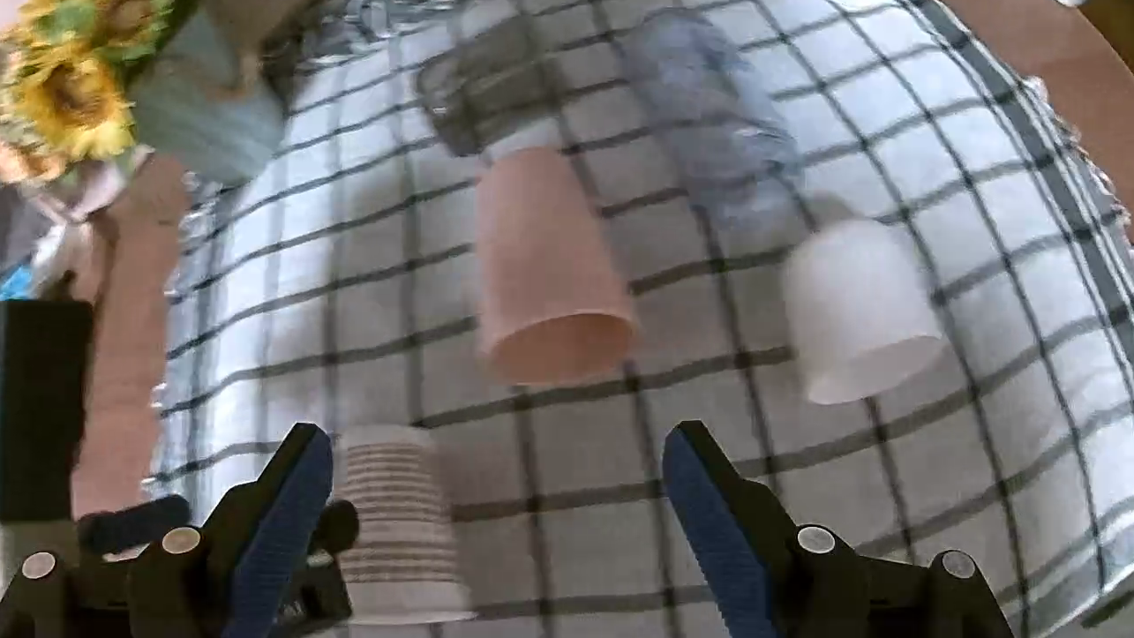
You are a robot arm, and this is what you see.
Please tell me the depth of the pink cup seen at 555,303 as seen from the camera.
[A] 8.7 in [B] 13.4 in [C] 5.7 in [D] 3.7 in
A
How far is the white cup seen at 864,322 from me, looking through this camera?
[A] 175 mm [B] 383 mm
A
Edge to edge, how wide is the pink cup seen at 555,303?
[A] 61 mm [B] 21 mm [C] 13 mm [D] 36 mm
A
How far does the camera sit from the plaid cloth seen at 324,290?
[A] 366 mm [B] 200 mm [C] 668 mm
A
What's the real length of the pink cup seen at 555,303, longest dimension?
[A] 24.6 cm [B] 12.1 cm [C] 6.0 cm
B
